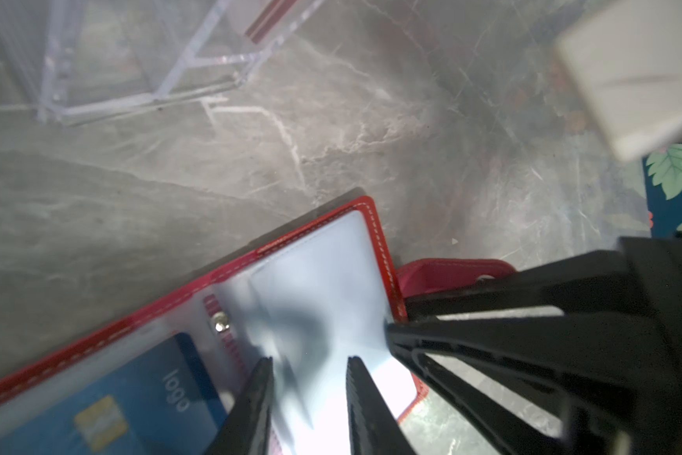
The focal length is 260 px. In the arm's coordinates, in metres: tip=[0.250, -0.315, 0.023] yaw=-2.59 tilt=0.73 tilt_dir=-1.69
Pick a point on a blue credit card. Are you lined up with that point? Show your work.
Blue credit card: pixel (151, 410)
Where the gripper would land if it went straight down: (297, 362)
Error right in the picture ≈ -0.050 m
Error up in the picture ≈ -0.002 m
Picture right, in the arm's axes = (cos(yaw), sin(yaw)) = (cos(-2.59), sin(-2.59)) = (-0.852, -0.524)
Picture up, in the arm's axes = (-sin(yaw), cos(yaw)) = (0.524, -0.852)
Move = error right × picture right + error up × picture up = -0.050 × (-0.852, -0.524) + (-0.002) × (0.524, -0.852) = (0.042, 0.028) m
New position = tip + move = (0.250, -0.315) + (0.042, 0.028) = (0.292, -0.287) m
Distance to move = √(0.042² + 0.028²) = 0.050 m
Lined up (within 0.02 m)? 0.050 ≥ 0.02, so no
